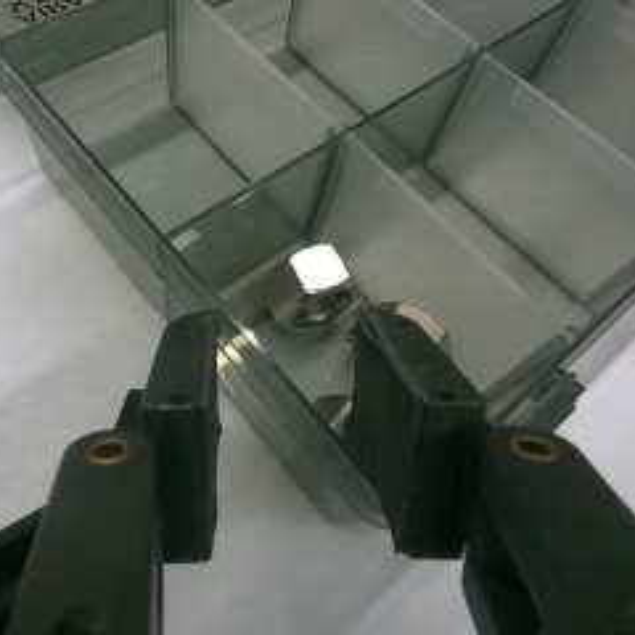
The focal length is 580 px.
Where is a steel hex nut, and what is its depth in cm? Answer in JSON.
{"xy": [308, 284], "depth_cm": 12.0}
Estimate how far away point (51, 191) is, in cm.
16.3
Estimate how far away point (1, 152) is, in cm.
16.8
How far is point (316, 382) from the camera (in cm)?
13.7
